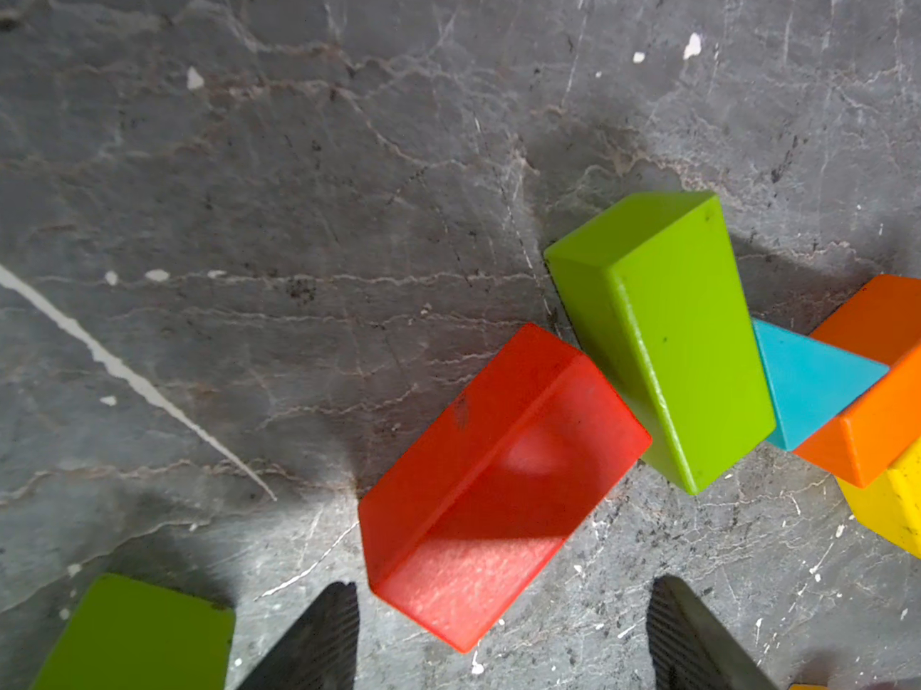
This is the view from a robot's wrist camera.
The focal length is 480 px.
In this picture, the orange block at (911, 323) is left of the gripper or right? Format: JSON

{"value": "right"}

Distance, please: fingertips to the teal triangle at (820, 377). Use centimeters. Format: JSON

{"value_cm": 9.4}

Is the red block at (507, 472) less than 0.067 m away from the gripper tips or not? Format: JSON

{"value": true}

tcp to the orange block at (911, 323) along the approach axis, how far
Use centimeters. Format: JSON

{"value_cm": 6.5}

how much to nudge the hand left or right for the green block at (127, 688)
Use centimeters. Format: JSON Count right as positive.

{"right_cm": -6.6}

